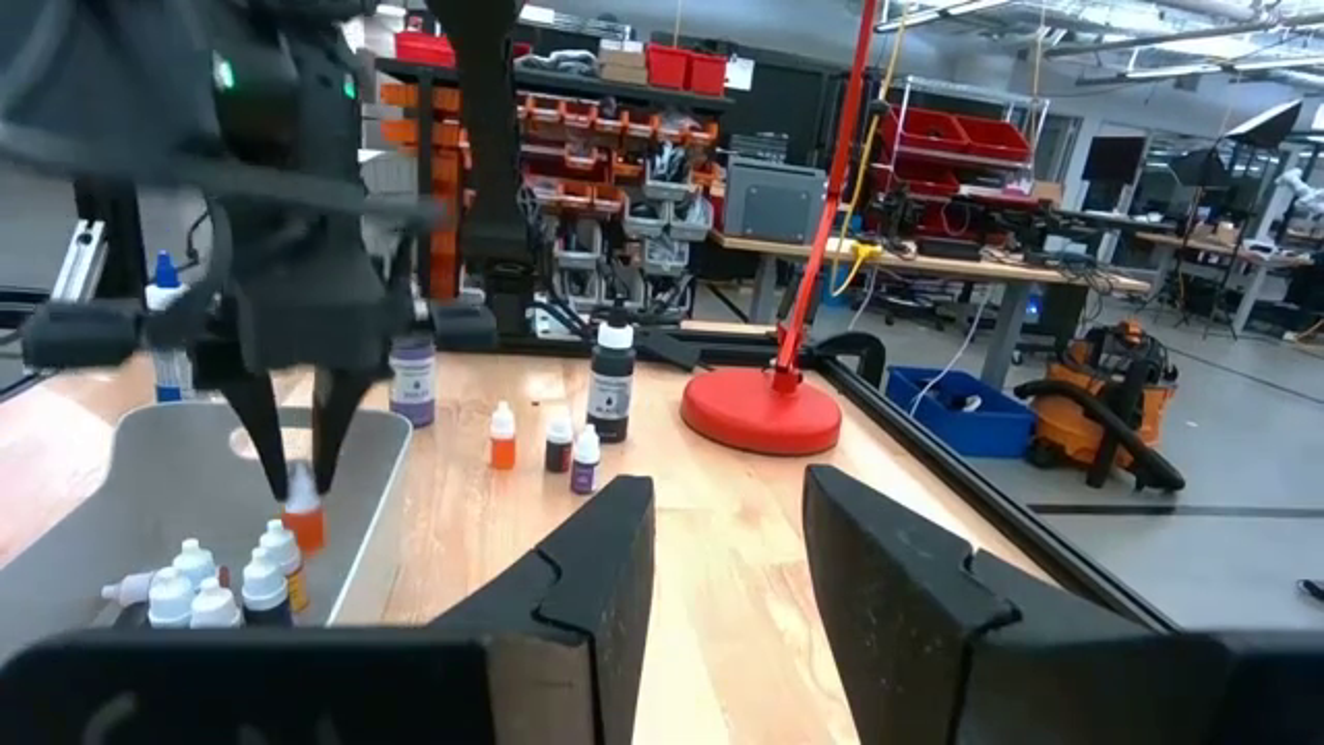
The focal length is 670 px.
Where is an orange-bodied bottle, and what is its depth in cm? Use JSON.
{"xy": [305, 516], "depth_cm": 32.6}
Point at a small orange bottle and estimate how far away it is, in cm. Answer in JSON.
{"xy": [503, 416], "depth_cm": 47.8}
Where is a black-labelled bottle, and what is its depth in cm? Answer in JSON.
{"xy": [613, 352], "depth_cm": 52.1}
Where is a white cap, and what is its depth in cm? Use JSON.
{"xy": [214, 601], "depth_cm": 27.9}
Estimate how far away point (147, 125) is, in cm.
19.8
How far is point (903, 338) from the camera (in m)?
4.070
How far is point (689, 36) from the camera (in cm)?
468.3
